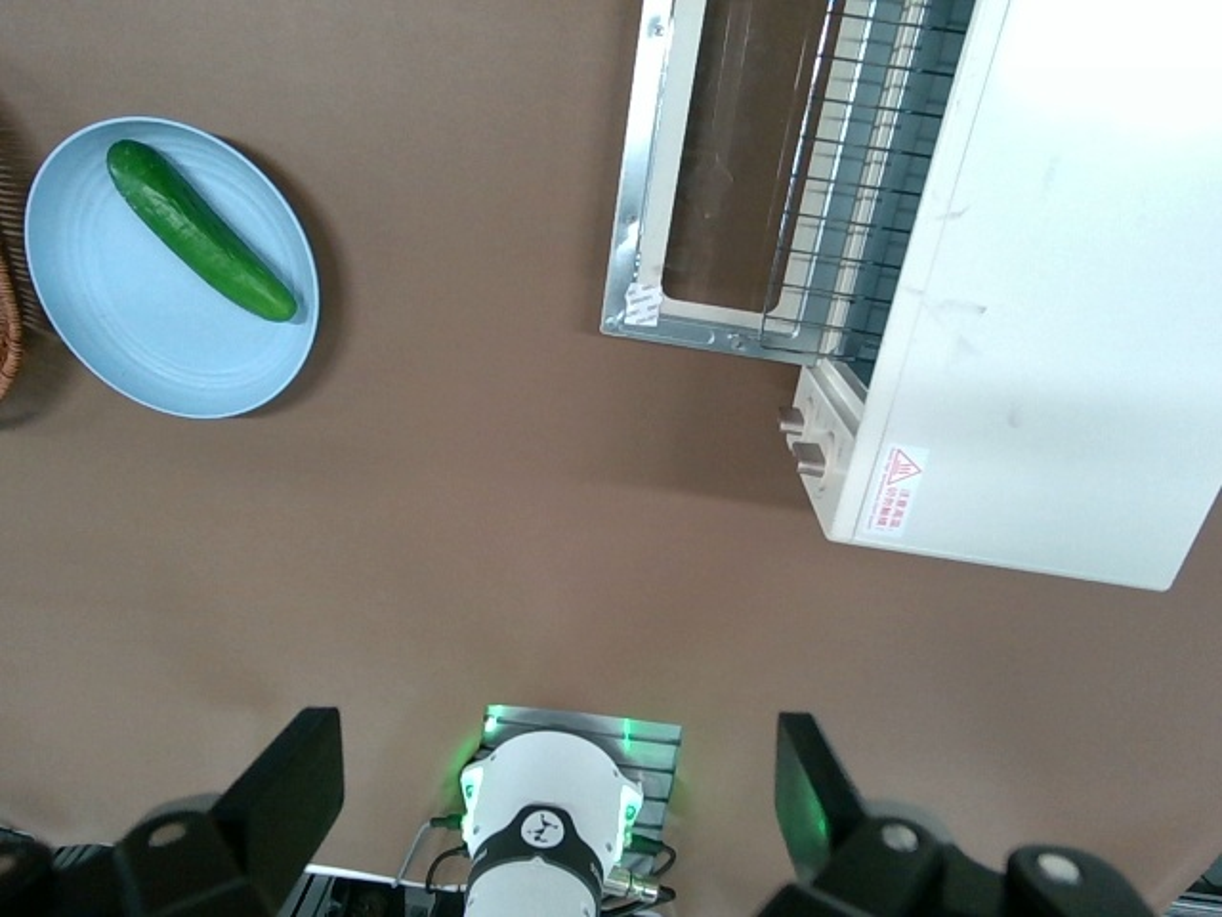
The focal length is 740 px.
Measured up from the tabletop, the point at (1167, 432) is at 8.3 inches.
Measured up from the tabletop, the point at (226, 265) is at 1.5 inches.
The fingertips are 18.1 inches off the tabletop.
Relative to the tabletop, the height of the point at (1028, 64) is 8.2 inches.
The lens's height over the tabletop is 23.0 inches.
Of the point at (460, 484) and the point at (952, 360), the point at (460, 484) is lower.
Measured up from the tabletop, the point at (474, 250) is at 0.0 inches.
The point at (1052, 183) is 8.3 inches above the tabletop.
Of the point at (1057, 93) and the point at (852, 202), the point at (852, 202) is lower.
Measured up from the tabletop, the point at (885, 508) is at 8.2 inches.
